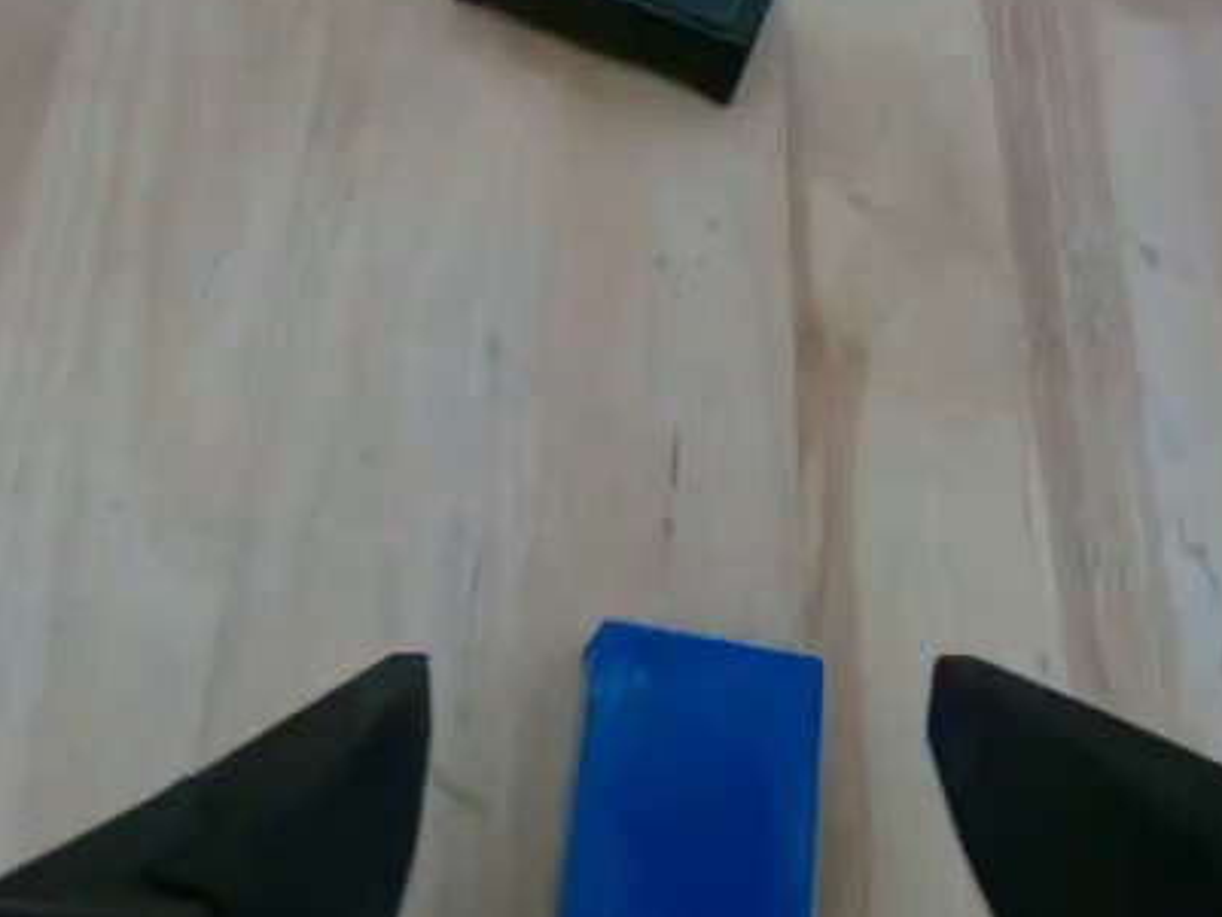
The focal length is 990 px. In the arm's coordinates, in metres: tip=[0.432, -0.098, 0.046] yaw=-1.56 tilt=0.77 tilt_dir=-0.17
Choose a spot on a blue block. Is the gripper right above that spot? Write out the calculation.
Blue block: pixel (690, 842)
Spot straight below the gripper: (623, 738)
Error right in the picture ≈ 0.010 m
Error up in the picture ≈ -0.014 m
Picture right, in the arm's axes = (cos(yaw), sin(yaw)) = (cos(-1.56), sin(-1.56)) = (0.011, -1.000)
Picture up, in the arm's axes = (-sin(yaw), cos(yaw)) = (1.000, 0.011)
Move = error right * picture right + error up * picture up = 0.010 * (0.011, -1.000) + (-0.014) * (1.000, 0.011) = (-0.014, -0.010) m
Target = tip + move = (0.432, -0.098) + (-0.014, -0.010) = (0.418, -0.108) m
Distance to move = sqrt((-0.014)^2 + (-0.010)^2) = 0.017 m
Lined up (within 0.02 m)? 0.017 < 0.02, so yes
